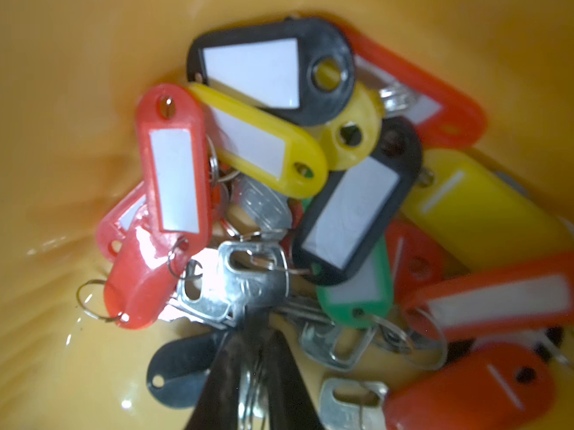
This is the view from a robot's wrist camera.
If I drag the red-tagged key seen at (x=564, y=288) straight toward the red key tag seen at (x=168, y=115), which way does it move in the image, left or right?
left
Trimming the picture from its right side, which would disappear sooner: the red-tagged key seen at (x=564, y=288) or the red key tag seen at (x=168, y=115)?
the red-tagged key
